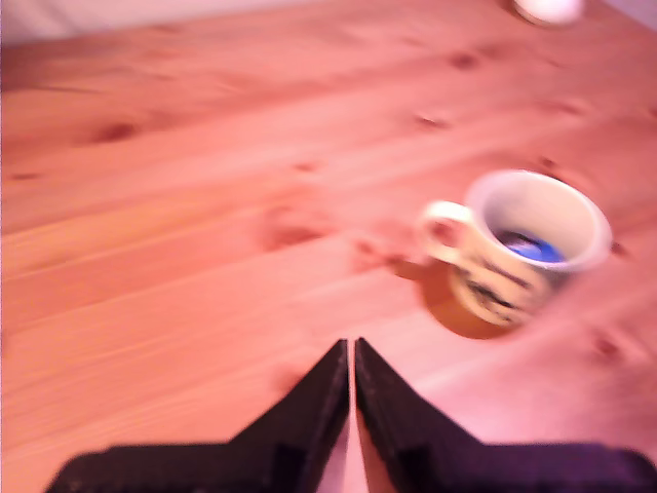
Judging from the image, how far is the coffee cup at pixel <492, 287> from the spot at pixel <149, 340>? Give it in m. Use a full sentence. In the real scene, the coffee cup at pixel <492, 287> and the spot at pixel <149, 340> are separated by 0.253 meters, point to point.
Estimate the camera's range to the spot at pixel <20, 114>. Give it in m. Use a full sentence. The estimated depth of the spot at pixel <20, 114> from the camera is 0.534 meters.
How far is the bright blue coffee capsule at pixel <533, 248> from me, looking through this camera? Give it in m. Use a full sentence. In this image, the depth of the bright blue coffee capsule at pixel <533, 248> is roughly 0.343 meters.
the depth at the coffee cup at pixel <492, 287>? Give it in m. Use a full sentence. The scene depth at the coffee cup at pixel <492, 287> is 0.335 meters.
